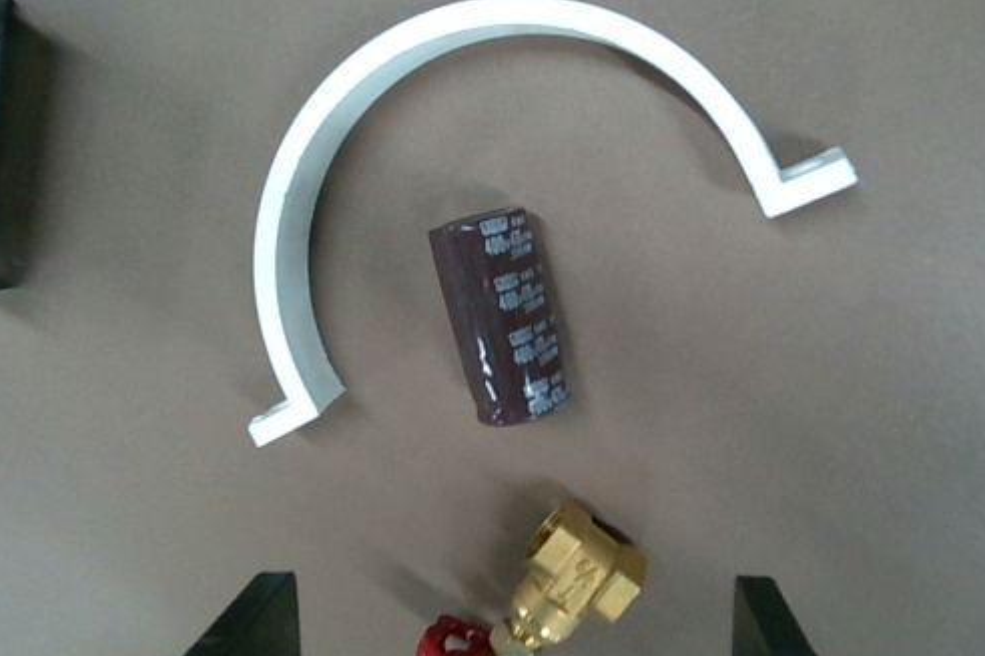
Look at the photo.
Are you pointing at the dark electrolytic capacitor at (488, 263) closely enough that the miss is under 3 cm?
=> no
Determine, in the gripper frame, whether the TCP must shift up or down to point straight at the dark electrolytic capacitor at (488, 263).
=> up
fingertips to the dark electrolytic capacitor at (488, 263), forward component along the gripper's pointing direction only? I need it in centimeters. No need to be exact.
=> 6 cm
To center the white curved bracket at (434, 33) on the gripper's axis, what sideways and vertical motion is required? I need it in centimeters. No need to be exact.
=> left: 3 cm, then up: 14 cm
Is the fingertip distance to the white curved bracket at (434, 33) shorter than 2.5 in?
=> no
